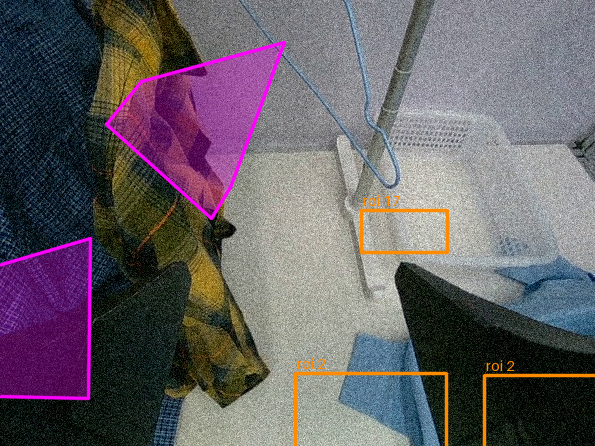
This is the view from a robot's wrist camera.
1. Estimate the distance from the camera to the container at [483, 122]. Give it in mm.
743
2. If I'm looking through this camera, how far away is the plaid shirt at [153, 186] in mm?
237
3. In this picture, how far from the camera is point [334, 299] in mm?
606
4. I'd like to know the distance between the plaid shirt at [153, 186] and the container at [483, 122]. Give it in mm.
721
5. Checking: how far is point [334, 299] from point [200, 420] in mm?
266
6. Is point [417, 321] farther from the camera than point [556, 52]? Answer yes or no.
No
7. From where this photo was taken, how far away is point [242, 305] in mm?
585
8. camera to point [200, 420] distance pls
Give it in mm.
490
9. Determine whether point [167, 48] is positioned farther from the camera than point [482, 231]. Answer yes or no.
No
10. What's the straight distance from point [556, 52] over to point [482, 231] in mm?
369
